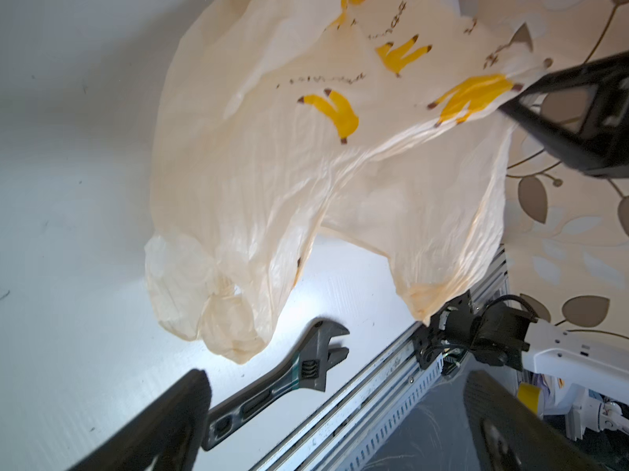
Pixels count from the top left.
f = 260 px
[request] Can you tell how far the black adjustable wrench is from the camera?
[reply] 31 centimeters
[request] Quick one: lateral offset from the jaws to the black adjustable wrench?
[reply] 7 centimeters left
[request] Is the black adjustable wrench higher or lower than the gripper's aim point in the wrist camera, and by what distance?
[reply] 20 centimeters down
